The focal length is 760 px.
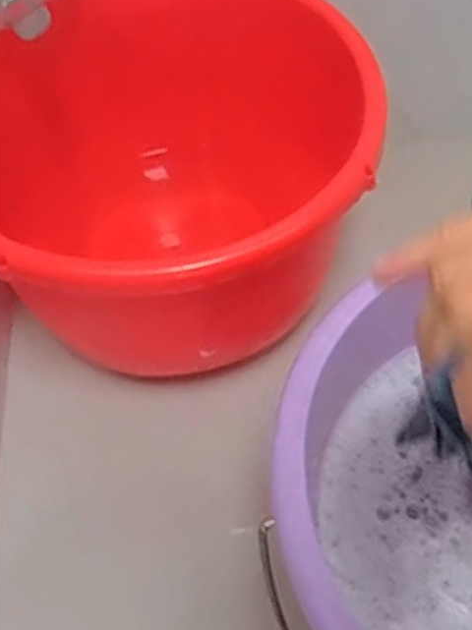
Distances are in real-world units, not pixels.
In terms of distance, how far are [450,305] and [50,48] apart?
0.787m

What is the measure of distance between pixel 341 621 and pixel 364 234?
869 millimetres

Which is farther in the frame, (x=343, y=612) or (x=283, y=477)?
(x=283, y=477)

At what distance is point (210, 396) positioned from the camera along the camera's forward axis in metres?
0.857

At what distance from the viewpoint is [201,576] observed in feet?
2.648

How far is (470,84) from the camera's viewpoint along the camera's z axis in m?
1.051

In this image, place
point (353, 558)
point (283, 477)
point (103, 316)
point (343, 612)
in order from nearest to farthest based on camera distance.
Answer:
point (343, 612) < point (283, 477) < point (353, 558) < point (103, 316)

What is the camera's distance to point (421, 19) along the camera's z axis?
0.980 m

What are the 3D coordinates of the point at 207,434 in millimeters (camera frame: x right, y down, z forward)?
(-31, 132, 847)

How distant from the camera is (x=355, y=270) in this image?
4.077 feet

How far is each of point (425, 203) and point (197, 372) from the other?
1.767 ft

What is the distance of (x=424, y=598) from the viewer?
0.534 metres

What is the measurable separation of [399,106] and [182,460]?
61.1 cm

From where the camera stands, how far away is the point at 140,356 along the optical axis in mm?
845

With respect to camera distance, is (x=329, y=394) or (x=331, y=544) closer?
(x=331, y=544)

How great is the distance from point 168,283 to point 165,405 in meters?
0.261

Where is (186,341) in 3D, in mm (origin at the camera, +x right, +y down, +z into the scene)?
(-54, 29, 831)

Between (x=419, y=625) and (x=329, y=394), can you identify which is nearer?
(x=419, y=625)

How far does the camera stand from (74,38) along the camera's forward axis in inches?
35.06

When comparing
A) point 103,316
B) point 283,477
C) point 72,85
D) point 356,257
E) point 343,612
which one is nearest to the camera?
point 343,612

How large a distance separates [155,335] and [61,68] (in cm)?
34.9

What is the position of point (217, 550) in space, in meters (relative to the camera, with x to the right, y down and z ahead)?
(-0.019, 0.250, 0.813)

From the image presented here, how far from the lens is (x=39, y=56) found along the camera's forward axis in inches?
35.23
